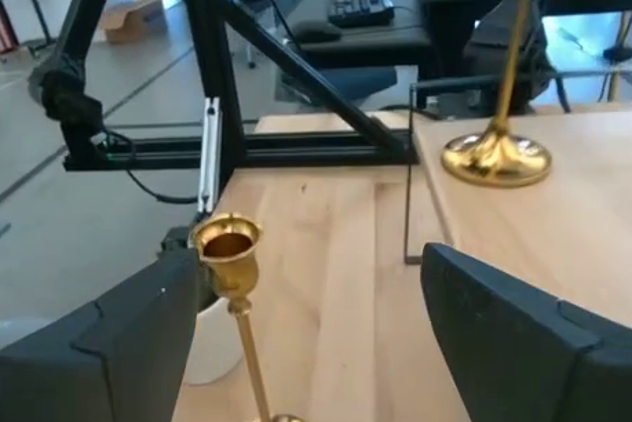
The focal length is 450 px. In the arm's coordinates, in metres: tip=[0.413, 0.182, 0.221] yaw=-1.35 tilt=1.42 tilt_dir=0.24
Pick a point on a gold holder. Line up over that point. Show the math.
Gold holder: pixel (226, 236)
Where the gripper would land: below the picture
Gap right in the picture ≈ -0.037 m
Gap up in the picture ≈ 0.076 m
Picture right, in the arm's axes = (cos(yaw), sin(yaw)) = (cos(-1.35), sin(-1.35)) = (0.219, -0.976)
Picture up, in the arm's axes = (-sin(yaw), cos(yaw)) = (0.976, 0.219)
Move = gap right * picture right + gap up * picture up = -0.037 * (0.219, -0.976) + 0.076 * (0.976, 0.219) = (0.066, 0.053) m
Target = tip + move = (0.413, 0.182) + (0.066, 0.053) = (0.479, 0.235) m
Length of the move = sqrt(0.066^2 + 0.053^2) = 0.085 m
Lined up already (within 0.02 m)? 0.085 >= 0.02, so no
